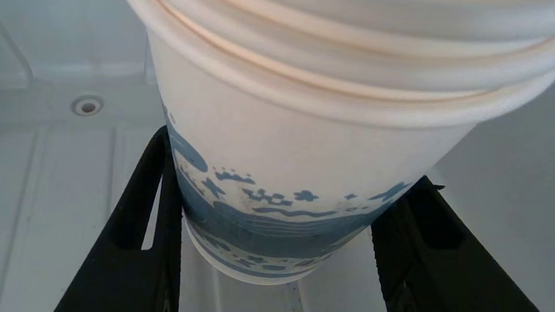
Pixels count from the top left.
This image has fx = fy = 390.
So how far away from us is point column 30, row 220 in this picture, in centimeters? I'd say 13.0 cm.
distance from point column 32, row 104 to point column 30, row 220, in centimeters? About 5.4 cm.
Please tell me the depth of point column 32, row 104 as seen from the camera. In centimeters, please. Point column 32, row 104 sits about 15.5 cm away.
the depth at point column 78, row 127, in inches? Its depth is about 6.1 in.
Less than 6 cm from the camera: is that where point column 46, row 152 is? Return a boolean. false
